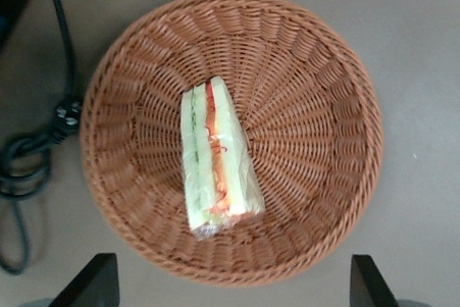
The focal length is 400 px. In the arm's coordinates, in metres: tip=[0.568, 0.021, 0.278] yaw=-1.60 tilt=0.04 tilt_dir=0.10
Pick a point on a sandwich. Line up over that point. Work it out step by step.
Sandwich: at (215, 153)
Going straight down, the gripper lands at: (255, 149)
Error right in the image ≈ -0.032 m
Error up in the image ≈ 0.011 m
Image right, in the arm's axes = (cos(yaw), sin(yaw)) = (cos(-1.60), sin(-1.60)) = (-0.029, -1.000)
Image up, in the arm's axes = (-sin(yaw), cos(yaw)) = (1.000, -0.029)
Move = error right * image right + error up * image up = -0.032 * (-0.029, -1.000) + 0.011 * (1.000, -0.029) = (0.012, 0.032) m
Target = tip + move = (0.568, 0.021) + (0.012, 0.032) = (0.580, 0.053) m
Length of the move = sqrt(0.012^2 + 0.032^2) = 0.034 m
Lined up already (within 0.02 m)? 0.034 >= 0.02, so no
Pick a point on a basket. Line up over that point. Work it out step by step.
Basket: at (335, 66)
Going straight down, the gripper lands at: (255, 149)
Error right in the image ≈ 0.080 m
Error up in the image ≈ 0.086 m
Image right, in the arm's axes = (cos(yaw), sin(yaw)) = (cos(-1.60), sin(-1.60)) = (-0.029, -1.000)
Image up, in the arm's axes = (-sin(yaw), cos(yaw)) = (1.000, -0.029)
Move = error right * image right + error up * image up = 0.080 * (-0.029, -1.000) + 0.086 * (1.000, -0.029) = (0.084, -0.082) m
Target = tip + move = (0.568, 0.021) + (0.084, -0.082) = (0.652, -0.061) m
Length of the move = sqrt(0.084^2 + (-0.082)^2) = 0.117 m
Lined up already (within 0.02 m)? 0.117 >= 0.02, so no
